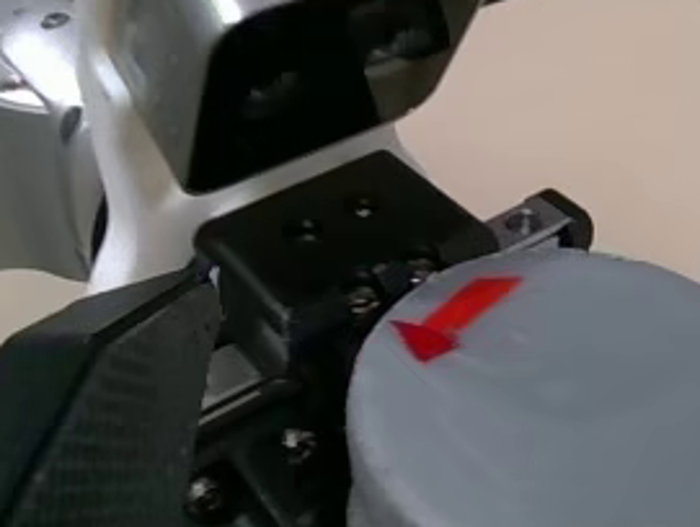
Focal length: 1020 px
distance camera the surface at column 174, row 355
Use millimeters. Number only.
92
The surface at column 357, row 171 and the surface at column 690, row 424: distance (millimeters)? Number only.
79
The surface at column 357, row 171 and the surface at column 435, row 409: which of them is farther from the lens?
surface at column 357, row 171
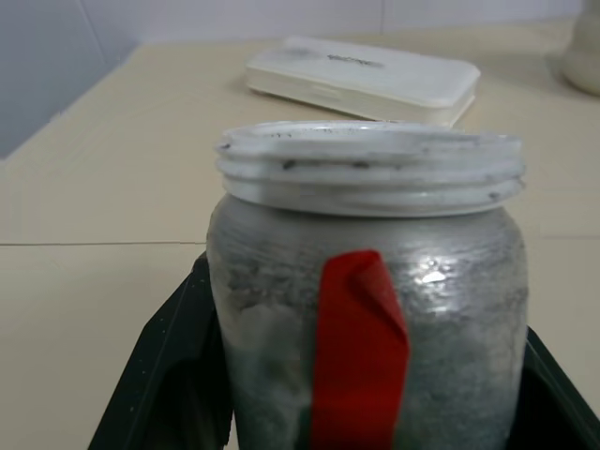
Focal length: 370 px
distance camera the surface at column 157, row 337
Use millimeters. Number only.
61
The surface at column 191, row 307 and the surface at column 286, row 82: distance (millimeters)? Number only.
342
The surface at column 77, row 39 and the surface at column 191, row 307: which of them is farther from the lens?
surface at column 77, row 39
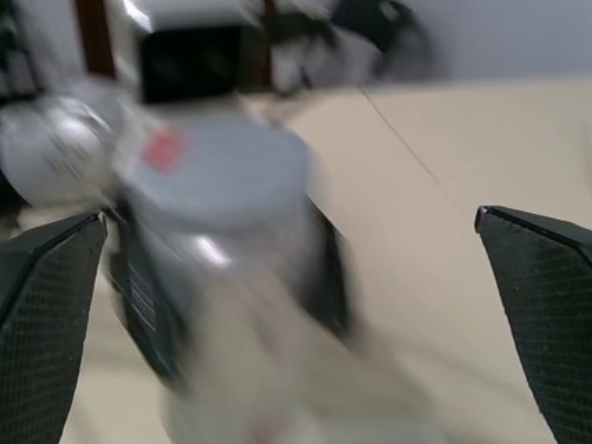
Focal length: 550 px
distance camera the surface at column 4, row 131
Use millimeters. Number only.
262
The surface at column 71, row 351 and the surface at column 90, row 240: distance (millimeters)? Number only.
20
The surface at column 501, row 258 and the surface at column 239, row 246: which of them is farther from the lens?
surface at column 239, row 246
